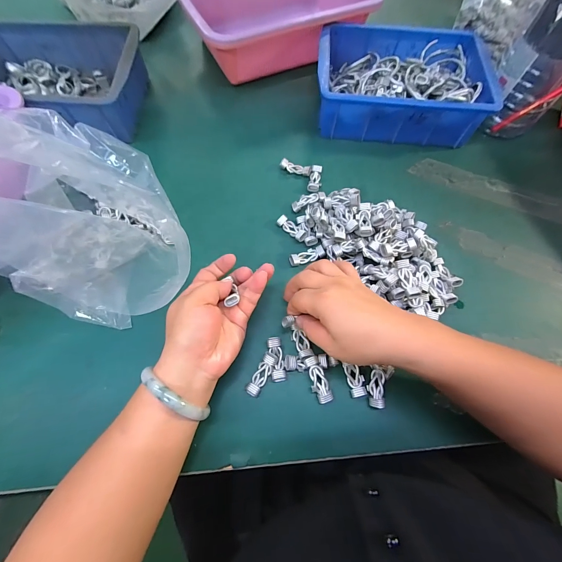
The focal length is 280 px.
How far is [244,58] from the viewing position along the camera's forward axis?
1.419ft

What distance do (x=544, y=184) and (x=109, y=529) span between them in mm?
652

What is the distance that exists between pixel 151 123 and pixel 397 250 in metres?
0.41

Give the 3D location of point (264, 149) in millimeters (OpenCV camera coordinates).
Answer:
(-25, -202, 431)

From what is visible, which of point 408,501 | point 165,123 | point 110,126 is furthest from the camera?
point 165,123

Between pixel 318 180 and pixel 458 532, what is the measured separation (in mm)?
379

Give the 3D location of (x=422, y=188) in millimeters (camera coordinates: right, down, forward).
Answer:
(200, -131, 397)

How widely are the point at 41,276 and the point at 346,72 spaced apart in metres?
0.50

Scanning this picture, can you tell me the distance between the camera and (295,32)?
0.43 metres

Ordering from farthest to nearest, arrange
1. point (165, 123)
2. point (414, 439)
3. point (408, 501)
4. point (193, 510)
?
point (165, 123) > point (193, 510) > point (414, 439) > point (408, 501)

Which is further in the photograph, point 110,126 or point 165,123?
point 165,123

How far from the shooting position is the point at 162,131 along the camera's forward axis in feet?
1.42

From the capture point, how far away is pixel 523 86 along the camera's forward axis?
385 mm

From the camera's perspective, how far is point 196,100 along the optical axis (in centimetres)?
47.5

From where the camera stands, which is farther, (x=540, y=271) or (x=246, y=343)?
(x=540, y=271)

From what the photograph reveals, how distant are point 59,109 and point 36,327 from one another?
10.98 inches

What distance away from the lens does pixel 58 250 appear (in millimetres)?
308

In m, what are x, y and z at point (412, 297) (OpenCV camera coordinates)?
(0.139, 0.017, 0.299)

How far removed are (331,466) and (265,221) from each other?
0.31 meters

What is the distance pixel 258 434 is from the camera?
275mm

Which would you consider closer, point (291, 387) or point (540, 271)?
point (291, 387)

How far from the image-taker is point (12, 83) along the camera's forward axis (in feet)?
1.44

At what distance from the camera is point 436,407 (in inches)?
11.38
